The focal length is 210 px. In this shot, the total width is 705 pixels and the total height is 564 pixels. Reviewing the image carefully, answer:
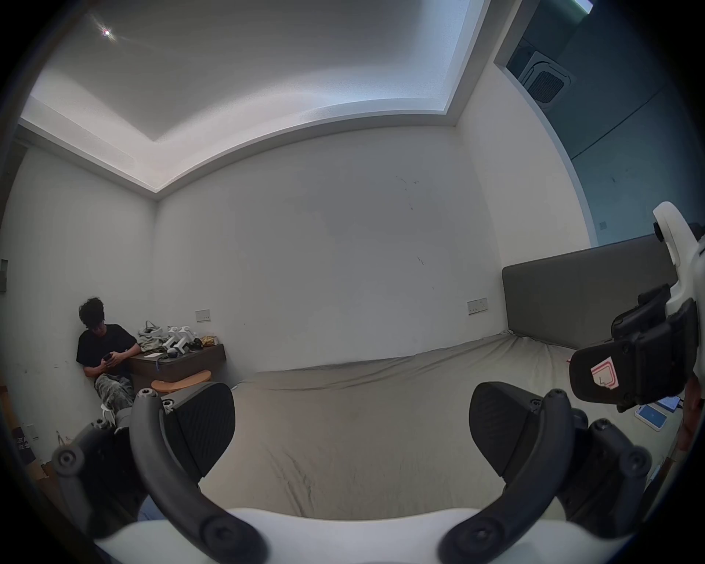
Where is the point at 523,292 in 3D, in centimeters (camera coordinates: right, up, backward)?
(112.4, -6.3, -108.3)

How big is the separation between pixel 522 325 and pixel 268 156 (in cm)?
238.9

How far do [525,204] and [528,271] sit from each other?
16.71 inches

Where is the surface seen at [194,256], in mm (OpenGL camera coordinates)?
(-1415, 233, -1500)

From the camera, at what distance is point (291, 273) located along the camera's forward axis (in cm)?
143.9

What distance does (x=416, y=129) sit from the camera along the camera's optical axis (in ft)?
4.761

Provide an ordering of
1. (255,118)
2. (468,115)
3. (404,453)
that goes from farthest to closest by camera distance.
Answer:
(255,118), (468,115), (404,453)

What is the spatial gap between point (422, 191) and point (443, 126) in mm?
798

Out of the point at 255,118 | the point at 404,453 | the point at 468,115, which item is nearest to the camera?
the point at 404,453

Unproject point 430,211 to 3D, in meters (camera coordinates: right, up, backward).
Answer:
(0.564, 0.525, -1.404)

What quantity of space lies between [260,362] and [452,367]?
4.369 ft

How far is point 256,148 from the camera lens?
147.2 centimetres

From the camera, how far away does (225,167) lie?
1.538m

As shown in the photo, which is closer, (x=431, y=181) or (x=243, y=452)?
(x=243, y=452)

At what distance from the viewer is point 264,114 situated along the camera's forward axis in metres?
1.449

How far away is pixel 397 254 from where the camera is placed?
4.602 ft

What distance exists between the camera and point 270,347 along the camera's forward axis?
142.3 centimetres

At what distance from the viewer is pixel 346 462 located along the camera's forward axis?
0.471m

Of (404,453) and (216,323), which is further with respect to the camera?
(216,323)

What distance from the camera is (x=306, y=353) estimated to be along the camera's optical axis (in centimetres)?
140.5

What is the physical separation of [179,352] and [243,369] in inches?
21.17

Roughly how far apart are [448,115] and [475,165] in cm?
51.6

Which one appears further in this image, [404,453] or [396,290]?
[396,290]
